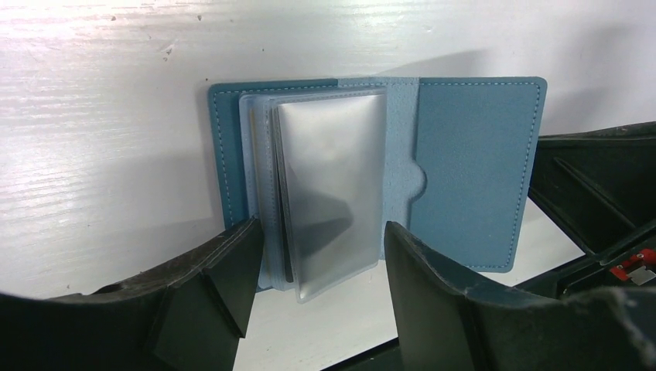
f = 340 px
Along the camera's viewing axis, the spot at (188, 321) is 77mm out.
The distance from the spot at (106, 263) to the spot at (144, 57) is 85mm.
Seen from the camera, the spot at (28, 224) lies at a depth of 122mm.
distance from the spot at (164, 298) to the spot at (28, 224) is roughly 96mm
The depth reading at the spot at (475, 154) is 168mm.
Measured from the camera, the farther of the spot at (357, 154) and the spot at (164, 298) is the spot at (357, 154).
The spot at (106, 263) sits 138mm from the camera.
